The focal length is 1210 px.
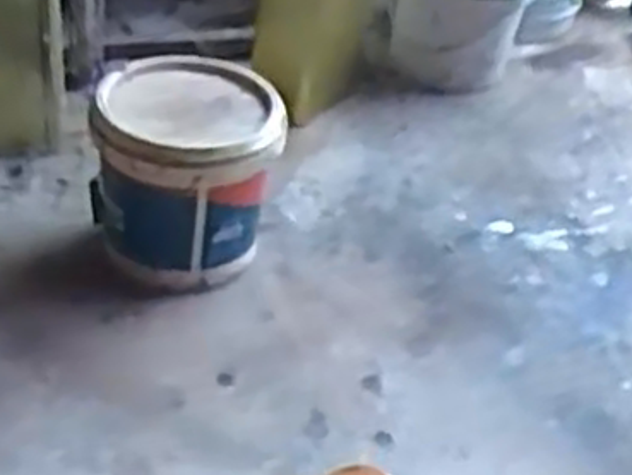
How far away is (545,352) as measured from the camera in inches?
53.85

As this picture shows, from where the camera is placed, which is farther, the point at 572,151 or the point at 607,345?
the point at 572,151

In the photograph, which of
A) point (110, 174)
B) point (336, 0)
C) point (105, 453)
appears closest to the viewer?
point (105, 453)

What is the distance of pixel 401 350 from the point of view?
1.328 metres

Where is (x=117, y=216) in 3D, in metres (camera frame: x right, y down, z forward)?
(-0.219, -0.022, 1.326)

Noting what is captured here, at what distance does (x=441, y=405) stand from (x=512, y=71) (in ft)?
2.439

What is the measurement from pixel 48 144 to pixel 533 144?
0.674m

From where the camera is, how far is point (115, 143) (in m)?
1.262

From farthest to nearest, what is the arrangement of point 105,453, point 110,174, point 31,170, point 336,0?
point 336,0, point 31,170, point 110,174, point 105,453

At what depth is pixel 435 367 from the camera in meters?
1.319

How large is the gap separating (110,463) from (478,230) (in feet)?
1.980

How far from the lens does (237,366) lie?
4.278 feet

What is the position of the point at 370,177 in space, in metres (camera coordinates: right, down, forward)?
(0.071, -0.077, 1.583)

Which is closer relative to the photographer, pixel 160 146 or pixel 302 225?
pixel 160 146

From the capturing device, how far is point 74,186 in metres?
1.514

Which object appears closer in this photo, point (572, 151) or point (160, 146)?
point (160, 146)

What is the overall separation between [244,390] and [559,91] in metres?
0.822

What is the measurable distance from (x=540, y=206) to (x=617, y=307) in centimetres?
20.8

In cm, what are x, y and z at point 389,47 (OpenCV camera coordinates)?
(10.9, -28.4, 183.4)

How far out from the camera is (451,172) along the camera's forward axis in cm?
164.5

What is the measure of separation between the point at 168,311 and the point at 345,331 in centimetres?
19.9

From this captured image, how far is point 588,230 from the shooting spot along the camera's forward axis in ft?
5.167

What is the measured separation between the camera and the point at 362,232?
1.513 meters
